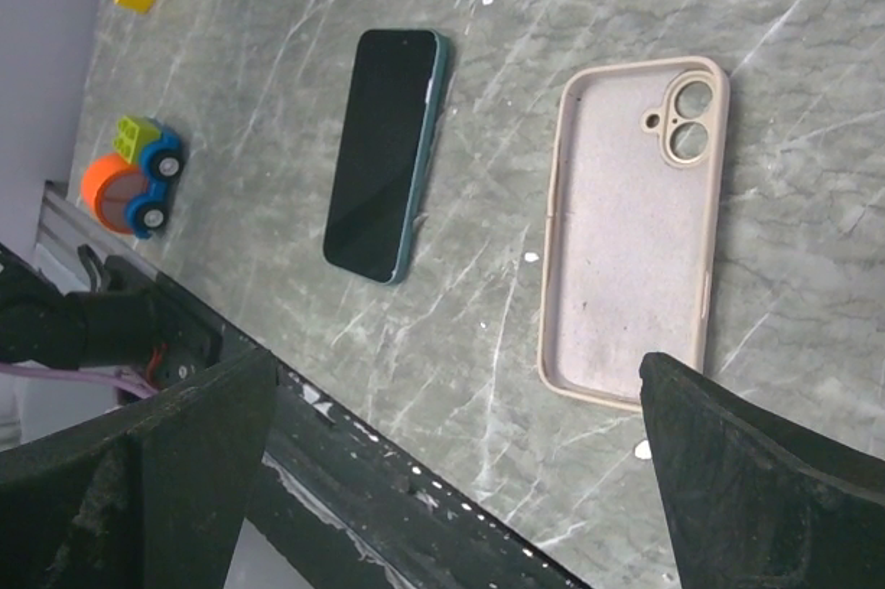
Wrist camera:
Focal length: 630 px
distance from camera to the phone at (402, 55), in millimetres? 359 millimeters.
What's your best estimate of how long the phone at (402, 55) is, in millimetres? 144 millimeters.
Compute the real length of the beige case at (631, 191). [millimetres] 155 millimeters.
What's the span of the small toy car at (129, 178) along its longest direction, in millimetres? 99 millimeters.
